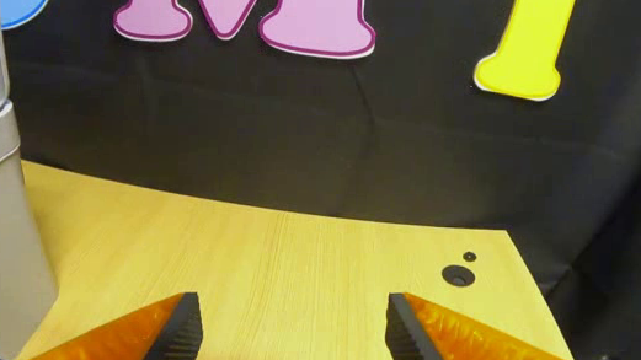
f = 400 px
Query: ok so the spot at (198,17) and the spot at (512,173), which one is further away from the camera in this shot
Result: the spot at (512,173)
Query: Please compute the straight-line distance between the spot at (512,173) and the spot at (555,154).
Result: 8.4 centimetres
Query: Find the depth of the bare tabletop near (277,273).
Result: 52.9 centimetres
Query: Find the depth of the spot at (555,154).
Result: 56.5 centimetres
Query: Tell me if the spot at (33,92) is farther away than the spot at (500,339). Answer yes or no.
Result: yes
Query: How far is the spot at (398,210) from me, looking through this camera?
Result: 64.9 centimetres
